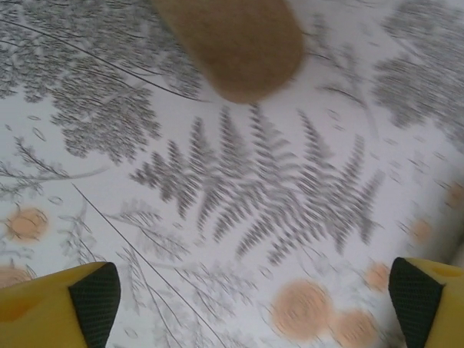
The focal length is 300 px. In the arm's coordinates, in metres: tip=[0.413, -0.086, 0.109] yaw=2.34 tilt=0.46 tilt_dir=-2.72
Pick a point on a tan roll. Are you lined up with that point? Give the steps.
Tan roll: pixel (236, 27)
Spot straight below the gripper: (228, 217)
Gap right in the image ≈ 0.003 m
Gap up in the image ≈ 0.103 m
Image right, in the arm's axes = (cos(yaw), sin(yaw)) = (cos(2.34), sin(2.34)) = (-0.696, 0.718)
Image up, in the arm's axes = (-sin(yaw), cos(yaw)) = (-0.718, -0.696)
Move = gap right × image right + gap up × image up = 0.003 × (-0.696, 0.718) + 0.103 × (-0.718, -0.696) = (-0.076, -0.070) m
Goal = tip + move = (0.413, -0.086) + (-0.076, -0.070) = (0.337, -0.156) m
Length of the move = √((-0.076)² + (-0.070)²) = 0.103 m
Lined up (within 0.02 m)? 0.103 ≥ 0.02, so no
